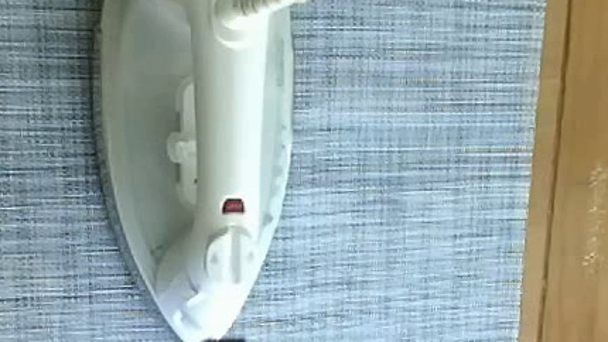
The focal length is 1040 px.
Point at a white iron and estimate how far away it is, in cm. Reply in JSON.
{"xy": [197, 62], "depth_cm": 50.9}
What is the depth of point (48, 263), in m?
0.62
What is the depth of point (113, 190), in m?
0.59
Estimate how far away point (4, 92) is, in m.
0.59
